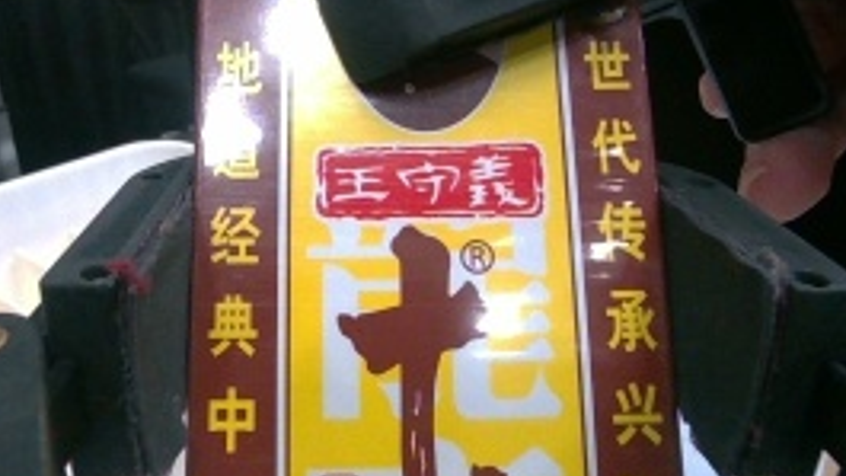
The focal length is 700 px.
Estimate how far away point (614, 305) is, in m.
0.077
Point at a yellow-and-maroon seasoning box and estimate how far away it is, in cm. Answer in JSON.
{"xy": [435, 420], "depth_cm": 7.3}
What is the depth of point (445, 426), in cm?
7.3
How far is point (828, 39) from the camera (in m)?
0.138
